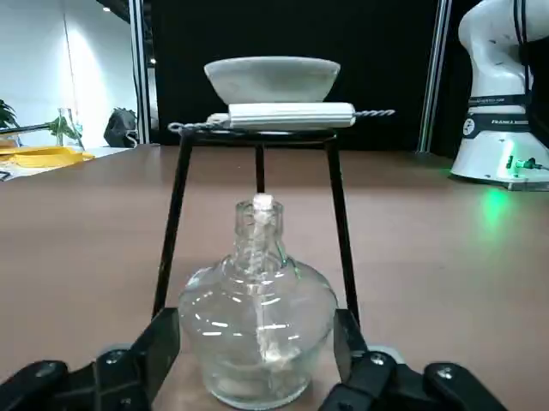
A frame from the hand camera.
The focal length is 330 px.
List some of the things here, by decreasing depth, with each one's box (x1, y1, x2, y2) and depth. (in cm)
1. green plant: [48, 116, 81, 140], 104.1 cm
2. yellow plastic object: [0, 147, 94, 168], 82.8 cm
3. black metal tripod stand: [153, 130, 359, 321], 16.0 cm
4. white ceramic bowl: [204, 57, 341, 104], 14.3 cm

